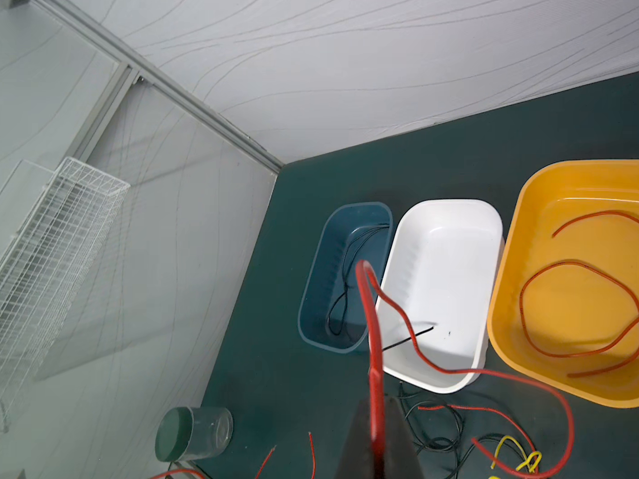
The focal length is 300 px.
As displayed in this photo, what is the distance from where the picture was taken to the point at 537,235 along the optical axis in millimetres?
367

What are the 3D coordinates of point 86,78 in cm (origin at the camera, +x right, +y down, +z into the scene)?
(-44.6, -29.8, 70.4)

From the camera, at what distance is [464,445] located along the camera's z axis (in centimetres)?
35.5

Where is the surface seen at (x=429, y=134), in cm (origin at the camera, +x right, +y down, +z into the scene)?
(22.7, -20.2, 58.9)

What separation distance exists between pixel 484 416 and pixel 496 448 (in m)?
0.03

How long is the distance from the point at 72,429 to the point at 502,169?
35.33 inches

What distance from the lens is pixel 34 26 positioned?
0.66 meters

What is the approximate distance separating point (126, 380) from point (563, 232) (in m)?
0.86

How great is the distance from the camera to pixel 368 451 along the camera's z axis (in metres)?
0.07

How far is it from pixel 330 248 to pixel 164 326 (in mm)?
441

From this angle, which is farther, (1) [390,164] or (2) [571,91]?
(1) [390,164]

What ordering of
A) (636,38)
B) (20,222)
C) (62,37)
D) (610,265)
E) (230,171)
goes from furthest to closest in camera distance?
1. (230,171)
2. (62,37)
3. (20,222)
4. (636,38)
5. (610,265)

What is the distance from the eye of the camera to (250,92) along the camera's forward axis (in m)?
0.72

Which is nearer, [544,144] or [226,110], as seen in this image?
[544,144]

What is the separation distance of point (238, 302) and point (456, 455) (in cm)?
62.2

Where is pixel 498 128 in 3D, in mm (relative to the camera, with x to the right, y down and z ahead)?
(311, -182, 481)

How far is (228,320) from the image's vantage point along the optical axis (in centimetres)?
88.2

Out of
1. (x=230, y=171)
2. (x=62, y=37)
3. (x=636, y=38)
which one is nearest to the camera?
(x=636, y=38)

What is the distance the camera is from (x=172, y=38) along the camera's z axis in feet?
2.17

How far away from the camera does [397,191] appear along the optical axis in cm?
59.6

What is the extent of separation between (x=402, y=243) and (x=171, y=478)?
0.73 m

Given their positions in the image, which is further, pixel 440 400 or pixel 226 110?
pixel 226 110

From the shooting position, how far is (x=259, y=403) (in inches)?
25.50
